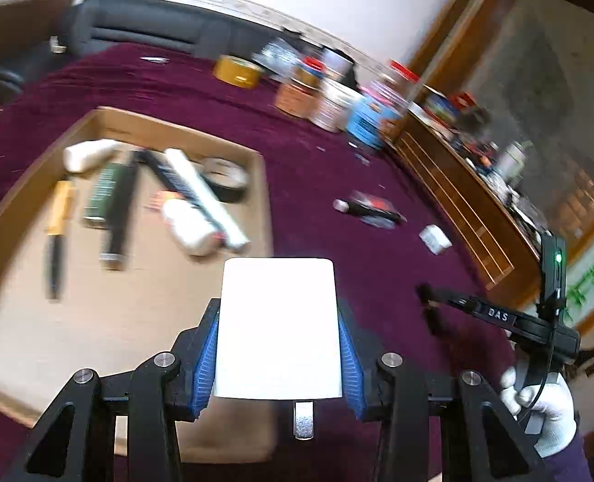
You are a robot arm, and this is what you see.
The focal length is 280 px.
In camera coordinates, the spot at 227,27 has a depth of 114.7 cm.
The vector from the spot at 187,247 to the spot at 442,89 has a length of 174.3 cm.
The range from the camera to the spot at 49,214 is 16.7 cm.
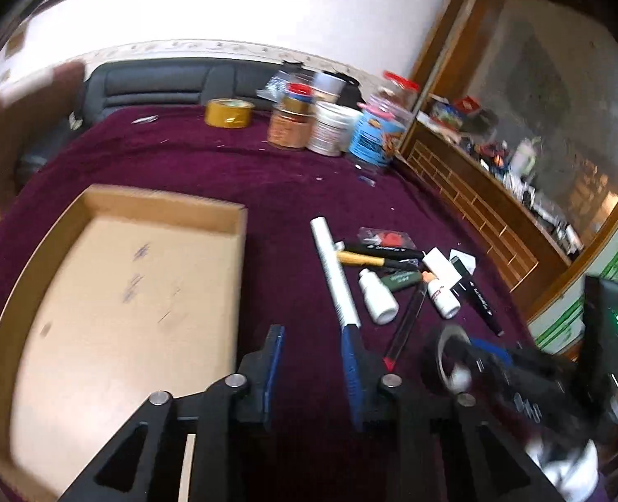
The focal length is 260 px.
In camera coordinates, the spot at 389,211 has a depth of 43.1 cm.
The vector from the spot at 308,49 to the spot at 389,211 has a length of 152.8 cm.
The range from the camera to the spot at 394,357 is 21.9 cm.
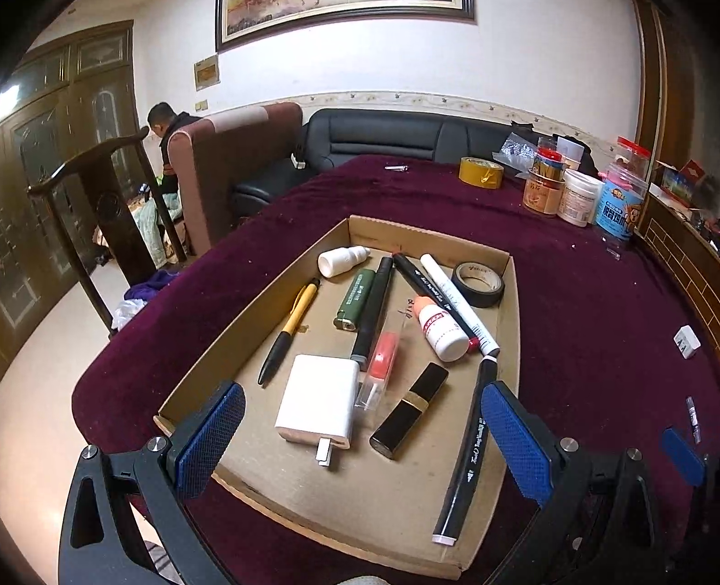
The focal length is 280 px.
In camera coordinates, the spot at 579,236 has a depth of 41.4 cm.
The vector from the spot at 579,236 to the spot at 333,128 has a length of 148.9 cm.
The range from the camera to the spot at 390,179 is 56.7 cm.
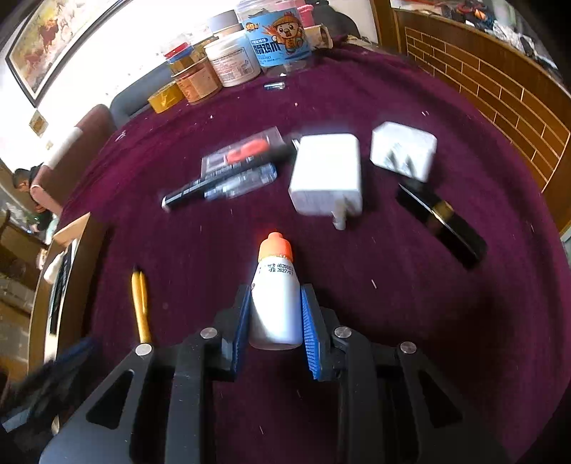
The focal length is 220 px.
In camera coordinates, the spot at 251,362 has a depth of 11.7 cm.
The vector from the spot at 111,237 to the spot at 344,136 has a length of 29.5 cm.
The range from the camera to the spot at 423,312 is 10.0 cm.
